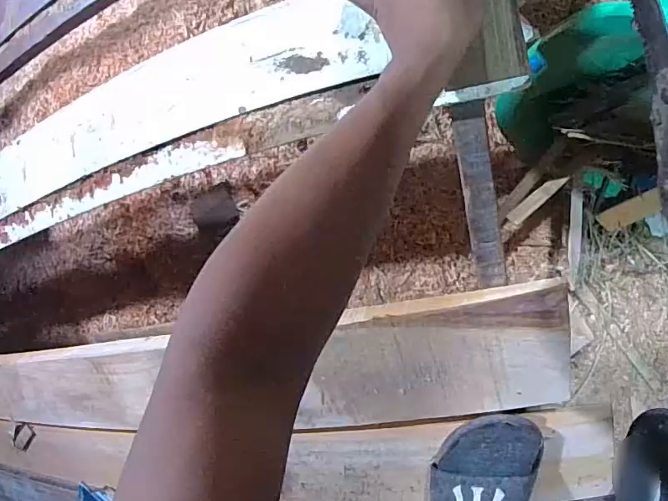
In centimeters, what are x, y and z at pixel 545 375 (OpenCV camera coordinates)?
(20.4, 12.5, 46.4)

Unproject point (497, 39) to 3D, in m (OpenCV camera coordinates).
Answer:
(0.120, -0.168, 0.368)

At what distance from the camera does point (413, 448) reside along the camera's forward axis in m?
0.550

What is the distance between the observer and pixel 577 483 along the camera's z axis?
1.602 ft

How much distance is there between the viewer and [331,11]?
430mm

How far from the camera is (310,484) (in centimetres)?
61.9

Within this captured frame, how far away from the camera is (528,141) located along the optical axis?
76.5cm

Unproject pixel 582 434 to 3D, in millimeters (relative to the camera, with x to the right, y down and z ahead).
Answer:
(250, 197, 469)

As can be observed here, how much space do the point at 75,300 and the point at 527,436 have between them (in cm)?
124.2

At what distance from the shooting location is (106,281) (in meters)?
1.208

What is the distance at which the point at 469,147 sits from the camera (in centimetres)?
45.5

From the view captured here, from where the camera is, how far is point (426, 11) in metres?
0.341

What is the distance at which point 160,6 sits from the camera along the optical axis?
0.986 metres
